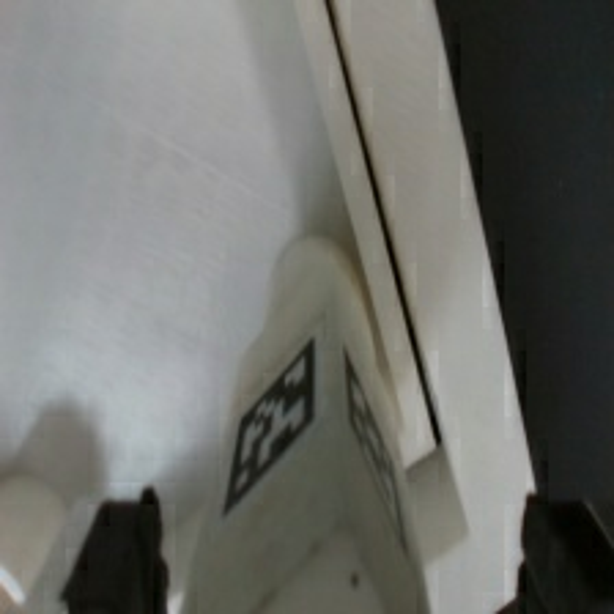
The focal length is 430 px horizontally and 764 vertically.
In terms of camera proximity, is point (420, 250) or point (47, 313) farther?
point (47, 313)

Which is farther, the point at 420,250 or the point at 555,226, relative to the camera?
the point at 555,226

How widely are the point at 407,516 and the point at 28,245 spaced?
126mm

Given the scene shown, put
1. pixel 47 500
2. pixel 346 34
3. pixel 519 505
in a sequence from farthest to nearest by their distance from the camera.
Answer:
pixel 47 500 → pixel 519 505 → pixel 346 34

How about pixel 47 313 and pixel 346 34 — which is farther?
pixel 47 313

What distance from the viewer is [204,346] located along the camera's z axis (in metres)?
0.146

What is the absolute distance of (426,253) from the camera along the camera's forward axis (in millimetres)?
118

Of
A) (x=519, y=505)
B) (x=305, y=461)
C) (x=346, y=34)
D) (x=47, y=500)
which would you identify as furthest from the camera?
(x=47, y=500)

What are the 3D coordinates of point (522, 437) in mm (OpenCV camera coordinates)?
(62, 22, 128)

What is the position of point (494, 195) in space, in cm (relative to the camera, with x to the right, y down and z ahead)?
(6.0, -2.0, 14.2)

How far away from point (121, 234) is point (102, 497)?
57 millimetres

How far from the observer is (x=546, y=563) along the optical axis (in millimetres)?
76

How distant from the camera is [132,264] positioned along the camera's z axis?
0.141 metres

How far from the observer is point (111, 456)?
15.3cm

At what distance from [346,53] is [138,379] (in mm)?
93

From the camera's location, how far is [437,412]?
12.9cm

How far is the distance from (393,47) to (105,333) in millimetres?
105

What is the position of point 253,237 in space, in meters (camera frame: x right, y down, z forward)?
(-0.019, -0.012, 0.139)

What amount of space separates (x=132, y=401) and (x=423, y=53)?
112 millimetres

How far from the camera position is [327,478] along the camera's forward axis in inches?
2.50

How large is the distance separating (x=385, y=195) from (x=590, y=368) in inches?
3.61

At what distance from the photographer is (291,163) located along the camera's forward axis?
0.135m

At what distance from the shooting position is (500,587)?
138 millimetres
